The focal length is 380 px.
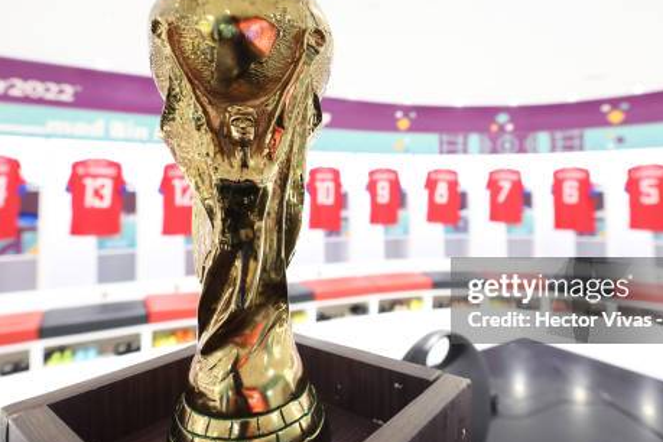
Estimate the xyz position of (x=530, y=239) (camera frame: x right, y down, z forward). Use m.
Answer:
(3.15, 0.28, 5.77)

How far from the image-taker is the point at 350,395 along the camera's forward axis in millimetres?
698

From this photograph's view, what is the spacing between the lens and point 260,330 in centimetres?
53

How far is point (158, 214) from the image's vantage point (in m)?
4.40

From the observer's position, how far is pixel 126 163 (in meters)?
4.20

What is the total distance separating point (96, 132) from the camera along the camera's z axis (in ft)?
13.0

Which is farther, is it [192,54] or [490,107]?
[490,107]

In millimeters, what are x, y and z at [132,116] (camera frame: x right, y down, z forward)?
(-1996, -1074, 4087)

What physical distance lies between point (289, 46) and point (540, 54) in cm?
361

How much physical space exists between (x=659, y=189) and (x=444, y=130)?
8.77ft

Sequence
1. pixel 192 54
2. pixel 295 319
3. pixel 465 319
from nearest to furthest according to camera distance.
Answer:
1. pixel 192 54
2. pixel 465 319
3. pixel 295 319

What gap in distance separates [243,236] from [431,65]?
3657 millimetres

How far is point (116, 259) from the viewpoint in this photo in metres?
5.64

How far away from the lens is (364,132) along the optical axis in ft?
16.5

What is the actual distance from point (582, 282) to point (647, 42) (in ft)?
6.77

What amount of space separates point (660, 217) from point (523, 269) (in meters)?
1.65

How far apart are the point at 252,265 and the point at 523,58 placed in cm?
372

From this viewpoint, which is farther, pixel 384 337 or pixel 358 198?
pixel 358 198

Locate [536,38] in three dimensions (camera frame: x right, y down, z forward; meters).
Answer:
(1.67, -1.48, 2.89)

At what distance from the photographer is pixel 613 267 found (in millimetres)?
3264

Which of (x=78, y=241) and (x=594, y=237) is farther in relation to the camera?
(x=594, y=237)

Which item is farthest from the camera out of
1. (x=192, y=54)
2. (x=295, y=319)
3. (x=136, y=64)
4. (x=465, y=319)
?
(x=295, y=319)

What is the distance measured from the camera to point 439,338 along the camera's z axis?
1439 millimetres
